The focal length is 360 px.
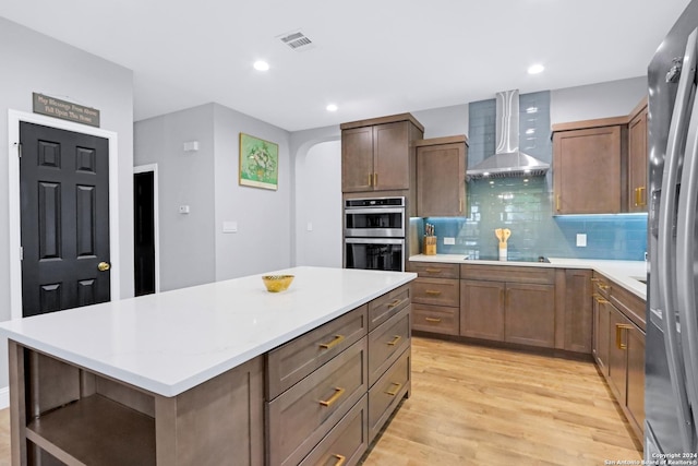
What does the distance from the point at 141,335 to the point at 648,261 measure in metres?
1.58

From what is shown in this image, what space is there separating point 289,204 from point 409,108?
7.30 feet

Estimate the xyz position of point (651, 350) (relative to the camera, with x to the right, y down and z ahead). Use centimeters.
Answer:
(90, 35, 107)

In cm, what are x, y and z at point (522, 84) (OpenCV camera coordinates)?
(175, -149, 361)

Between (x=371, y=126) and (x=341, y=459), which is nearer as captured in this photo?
(x=341, y=459)

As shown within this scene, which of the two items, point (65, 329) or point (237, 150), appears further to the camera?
point (237, 150)

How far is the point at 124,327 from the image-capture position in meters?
1.20

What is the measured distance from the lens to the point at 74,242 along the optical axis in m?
2.88

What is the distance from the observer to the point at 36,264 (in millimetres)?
2654

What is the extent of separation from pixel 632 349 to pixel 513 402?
844 mm

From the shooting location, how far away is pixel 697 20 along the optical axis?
0.82m

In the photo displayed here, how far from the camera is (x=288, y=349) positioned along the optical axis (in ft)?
3.91

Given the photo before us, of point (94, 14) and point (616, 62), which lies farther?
point (616, 62)

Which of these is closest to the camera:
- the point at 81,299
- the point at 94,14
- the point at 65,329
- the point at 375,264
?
the point at 65,329

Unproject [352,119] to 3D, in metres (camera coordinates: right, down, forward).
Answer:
(0.05, -1.54, 4.88)

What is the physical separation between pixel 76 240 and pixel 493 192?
4.04 meters

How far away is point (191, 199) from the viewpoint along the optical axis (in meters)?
4.36

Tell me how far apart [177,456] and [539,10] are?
304 centimetres

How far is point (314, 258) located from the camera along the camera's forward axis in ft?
19.7

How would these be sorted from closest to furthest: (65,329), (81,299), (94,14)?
(65,329) < (94,14) < (81,299)

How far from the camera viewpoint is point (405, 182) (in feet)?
13.0

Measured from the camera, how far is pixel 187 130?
14.4ft

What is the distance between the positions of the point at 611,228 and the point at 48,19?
500cm
